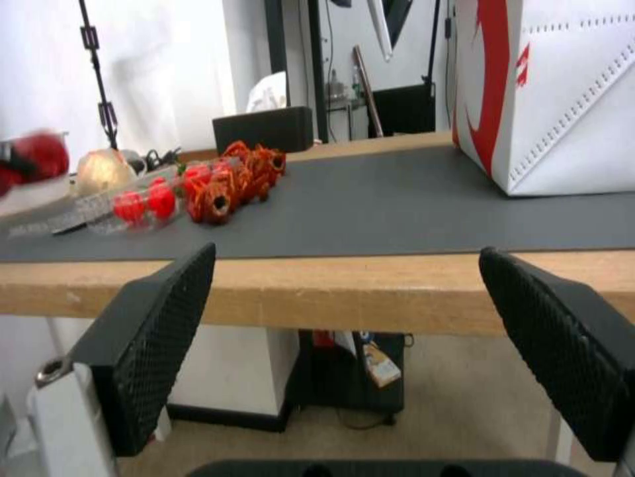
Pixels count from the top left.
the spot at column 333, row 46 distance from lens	106 inches
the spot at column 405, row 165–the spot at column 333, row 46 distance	99 inches
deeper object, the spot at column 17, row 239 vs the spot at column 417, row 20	the spot at column 417, row 20
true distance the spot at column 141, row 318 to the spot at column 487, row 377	57 inches
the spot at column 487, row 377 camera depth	50 inches
